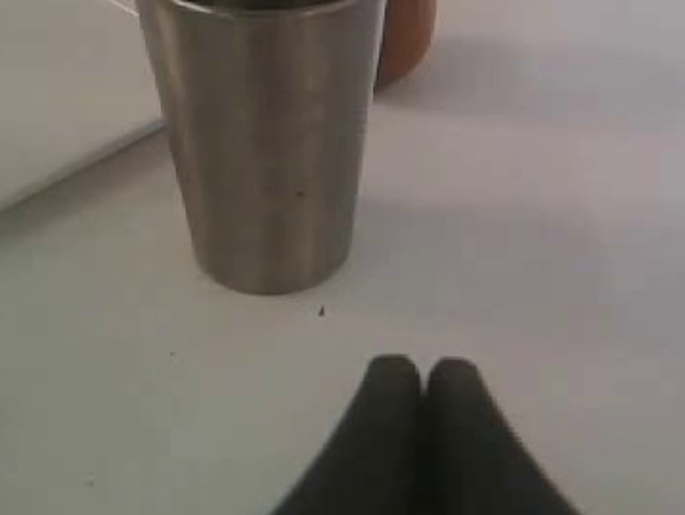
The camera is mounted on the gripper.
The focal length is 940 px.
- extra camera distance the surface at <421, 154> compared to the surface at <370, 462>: 0.331 metres
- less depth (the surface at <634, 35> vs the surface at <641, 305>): the surface at <641, 305>
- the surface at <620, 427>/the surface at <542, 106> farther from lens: the surface at <542, 106>
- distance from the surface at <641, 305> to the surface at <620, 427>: 0.061 metres
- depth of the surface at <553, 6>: 0.539 metres
